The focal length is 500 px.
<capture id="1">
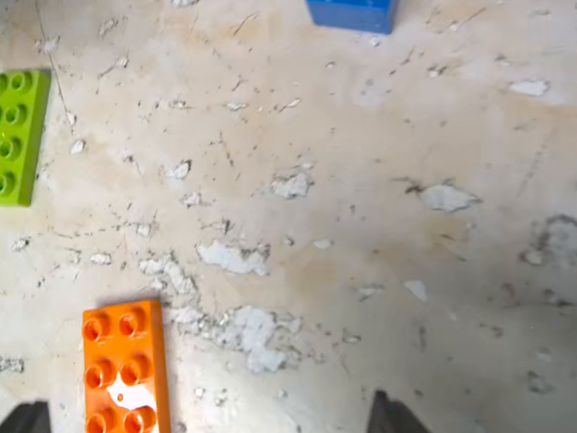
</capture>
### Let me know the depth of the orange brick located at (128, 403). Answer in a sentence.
It's roughly 19.1 cm from the lens.

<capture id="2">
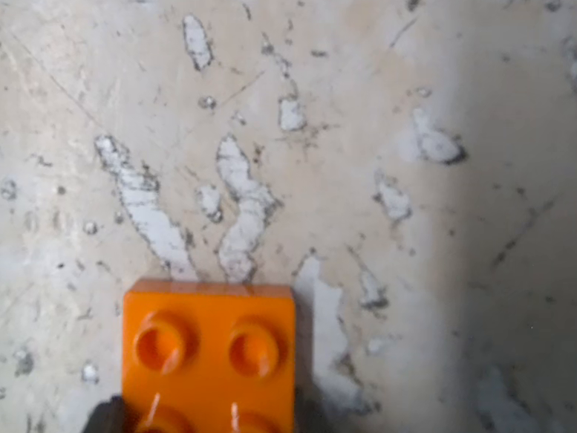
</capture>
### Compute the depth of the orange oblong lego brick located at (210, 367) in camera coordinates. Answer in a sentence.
It's 9.0 cm away.

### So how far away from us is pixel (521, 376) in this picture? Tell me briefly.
Close to 10.7 cm.

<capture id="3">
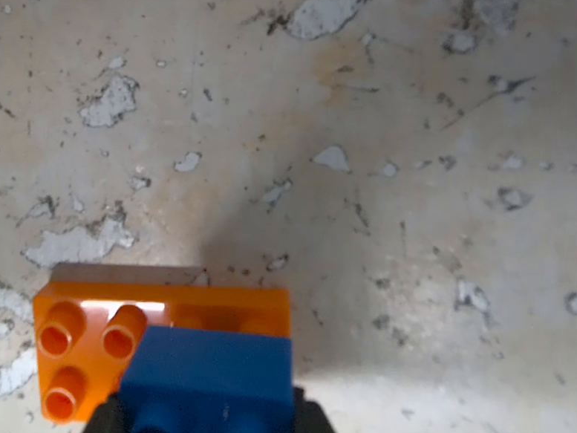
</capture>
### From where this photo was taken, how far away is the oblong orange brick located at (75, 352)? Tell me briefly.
11.5 cm.

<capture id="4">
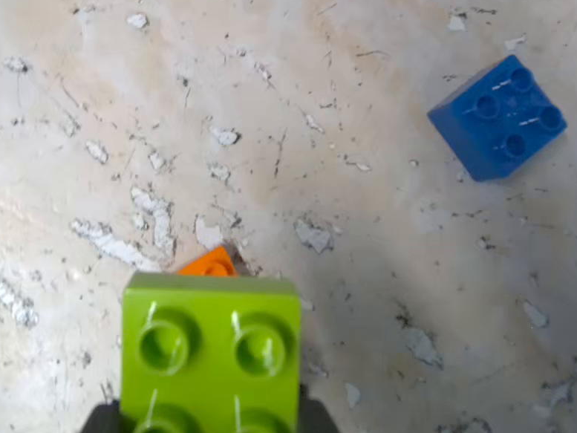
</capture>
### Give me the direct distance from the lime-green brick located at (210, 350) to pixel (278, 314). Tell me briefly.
approx 1.3 cm

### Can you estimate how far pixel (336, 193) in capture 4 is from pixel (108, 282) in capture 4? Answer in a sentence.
It's about 9.2 cm.

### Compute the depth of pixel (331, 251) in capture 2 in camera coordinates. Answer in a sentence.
The camera is 10.2 cm from pixel (331, 251) in capture 2.

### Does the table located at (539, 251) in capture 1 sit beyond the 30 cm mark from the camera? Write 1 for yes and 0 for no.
0

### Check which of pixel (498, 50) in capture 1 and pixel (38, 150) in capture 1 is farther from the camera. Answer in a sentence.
Pixel (38, 150) in capture 1 lies farther out.

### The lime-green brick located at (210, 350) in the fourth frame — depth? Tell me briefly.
8.5 cm or so.

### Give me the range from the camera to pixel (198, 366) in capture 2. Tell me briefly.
8.9 cm from the camera.

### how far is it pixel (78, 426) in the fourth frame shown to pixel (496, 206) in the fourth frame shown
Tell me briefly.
Somewhere around 17.5 cm.

